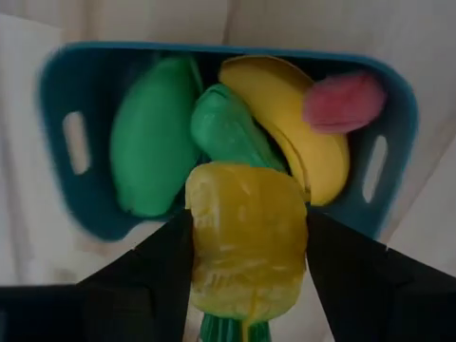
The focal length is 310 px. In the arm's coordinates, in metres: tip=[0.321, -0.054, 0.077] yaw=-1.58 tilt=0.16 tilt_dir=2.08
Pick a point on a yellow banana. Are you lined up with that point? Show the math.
Yellow banana: pixel (271, 85)
Spot straight below the gripper: (250, 227)
Gap right in the picture ≈ 0.006 m
Gap up in the picture ≈ 0.041 m
Picture right, in the arm's axes = (cos(yaw), sin(yaw)) = (cos(-1.58), sin(-1.58)) = (-0.009, -1.000)
Picture up, in the arm's axes = (-sin(yaw), cos(yaw)) = (1.000, -0.009)
Move = gap right × picture right + gap up × picture up = 0.006 × (-0.009, -1.000) + 0.041 × (1.000, -0.009) = (0.041, -0.006) m
Goal = tip + move = (0.321, -0.054) + (0.041, -0.006) = (0.362, -0.060) m
Length of the move = √(0.041² + (-0.006)²) = 0.041 m
Lined up (within 0.02 m)? 0.041 ≥ 0.02, so no
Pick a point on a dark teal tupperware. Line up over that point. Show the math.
Dark teal tupperware: pixel (72, 77)
Spot straight below the gripper: (250, 227)
Gap right in the picture ≈ -0.084 m
Gap up in the picture ≈ 0.045 m
Picture right, in the arm's axes = (cos(yaw), sin(yaw)) = (cos(-1.58), sin(-1.58)) = (-0.009, -1.000)
Picture up, in the arm's axes = (-sin(yaw), cos(yaw)) = (1.000, -0.009)
Move = gap right × picture right + gap up × picture up = -0.084 × (-0.009, -1.000) + 0.045 × (1.000, -0.009) = (0.046, 0.084) m
Goal = tip + move = (0.321, -0.054) + (0.046, 0.084) = (0.367, 0.030) m
Length of the move = √(0.046² + 0.084²) = 0.096 m
Lined up to begin with (within 0.02 m)? 0.096 ≥ 0.02, so no
